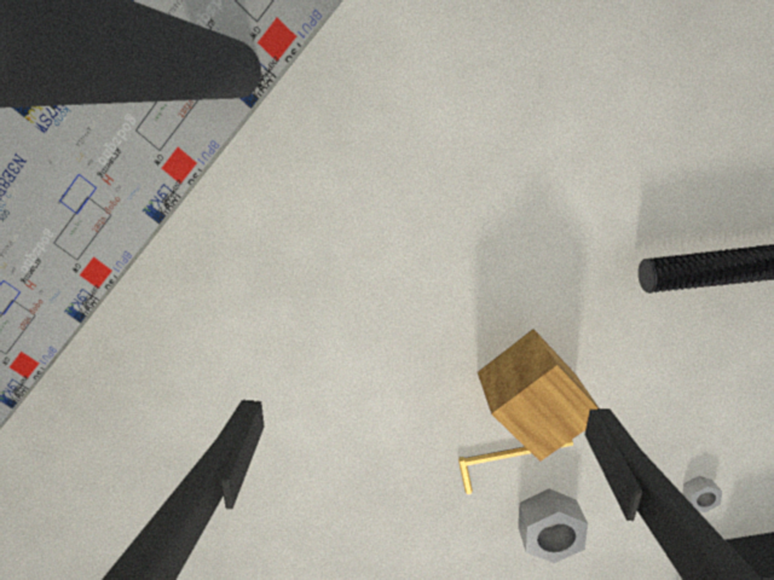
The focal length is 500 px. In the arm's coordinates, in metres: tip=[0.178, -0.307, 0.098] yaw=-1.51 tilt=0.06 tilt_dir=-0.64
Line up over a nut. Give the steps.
Nut: pixel (555, 535)
Spot straight below the gripper: (410, 311)
Error right in the image ≈ 0.085 m
Error up in the image ≈ -0.133 m
Image right, in the arm's axes = (cos(yaw), sin(yaw)) = (cos(-1.51), sin(-1.51)) = (0.061, -0.998)
Image up, in the arm's axes = (-sin(yaw), cos(yaw)) = (0.998, 0.061)
Move = error right × image right + error up × image up = 0.085 × (0.061, -0.998) + (-0.133) × (0.998, 0.061) = (-0.128, -0.093) m
New position = tip + move = (0.178, -0.307) + (-0.128, -0.093) = (0.050, -0.400) m
Length of the move = √((-0.128)² + (-0.093)²) = 0.158 m
Lined up before moving (within 0.02 m)? 0.158 ≥ 0.02, so no
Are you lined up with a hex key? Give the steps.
Hex key: pixel (489, 458)
Spot straight below the gripper: (410, 311)
Error right in the image ≈ 0.044 m
Error up in the image ≈ -0.083 m
Image right, in the arm's axes = (cos(yaw), sin(yaw)) = (cos(-1.51), sin(-1.51)) = (0.061, -0.998)
Image up, in the arm's axes = (-sin(yaw), cos(yaw)) = (0.998, 0.061)
Move = error right × image right + error up × image up = 0.044 × (0.061, -0.998) + (-0.083) × (0.998, 0.061) = (-0.080, -0.049) m
New position = tip + move = (0.178, -0.307) + (-0.080, -0.049) = (0.098, -0.356) m
Length of the move = √((-0.080)² + (-0.049)²) = 0.094 m
Lined up (within 0.02 m)? 0.094 ≥ 0.02, so no
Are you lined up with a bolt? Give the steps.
Bolt: pixel (706, 268)
Spot straight below the gripper: (410, 311)
Error right in the image ≈ 0.124 m
Error up in the image ≈ 0.029 m
Image right, in the arm's axes = (cos(yaw), sin(yaw)) = (cos(-1.51), sin(-1.51)) = (0.061, -0.998)
Image up, in the arm's axes = (-sin(yaw), cos(yaw)) = (0.998, 0.061)
Move = error right × image right + error up × image up = 0.124 × (0.061, -0.998) + 0.029 × (0.998, 0.061) = (0.037, -0.122) m
New position = tip + move = (0.178, -0.307) + (0.037, -0.122) = (0.215, -0.429) m
Length of the move = √(0.037² + (-0.122)²) = 0.127 m
Lined up (within 0.02 m)? 0.127 ≥ 0.02, so no
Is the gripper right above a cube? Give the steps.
Cube: pixel (536, 395)
Spot straight below the gripper: (410, 311)
Error right in the image ≈ 0.053 m
Error up in the image ≈ -0.023 m
Image right, in the arm's axes = (cos(yaw), sin(yaw)) = (cos(-1.51), sin(-1.51)) = (0.061, -0.998)
Image up, in the arm's axes = (-sin(yaw), cos(yaw)) = (0.998, 0.061)
Move = error right × image right + error up × image up = 0.053 × (0.061, -0.998) + (-0.023) × (0.998, 0.061) = (-0.020, -0.054) m
New position = tip + move = (0.178, -0.307) + (-0.020, -0.054) = (0.158, -0.361) m
Length of the move = √((-0.020)² + (-0.054)²) = 0.058 m
Lined up (within 0.02 m)? 0.058 ≥ 0.02, so no
